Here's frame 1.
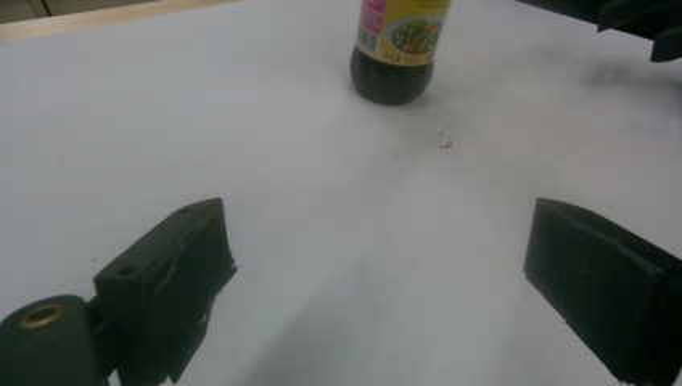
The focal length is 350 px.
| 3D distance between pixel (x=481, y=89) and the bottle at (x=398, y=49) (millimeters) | 114 |
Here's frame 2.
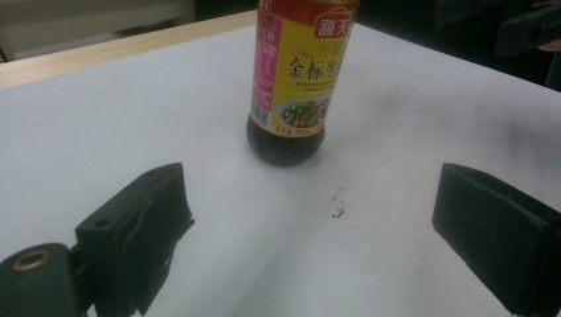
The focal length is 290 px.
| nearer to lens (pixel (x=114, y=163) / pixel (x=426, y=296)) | pixel (x=426, y=296) |
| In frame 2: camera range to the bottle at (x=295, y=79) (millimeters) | 182 |
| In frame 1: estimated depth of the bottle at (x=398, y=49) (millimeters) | 237 |
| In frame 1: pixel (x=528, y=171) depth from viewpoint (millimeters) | 235 |
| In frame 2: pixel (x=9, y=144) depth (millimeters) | 213 |
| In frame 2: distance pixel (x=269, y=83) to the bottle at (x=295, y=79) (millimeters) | 19 |
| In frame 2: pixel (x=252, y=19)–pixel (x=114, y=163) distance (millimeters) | 444 |
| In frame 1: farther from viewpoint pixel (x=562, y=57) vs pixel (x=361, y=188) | pixel (x=562, y=57) |
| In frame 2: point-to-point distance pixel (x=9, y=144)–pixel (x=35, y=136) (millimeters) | 16 |
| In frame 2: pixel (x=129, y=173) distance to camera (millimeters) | 210 |
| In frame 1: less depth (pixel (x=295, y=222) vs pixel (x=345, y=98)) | pixel (x=295, y=222) |
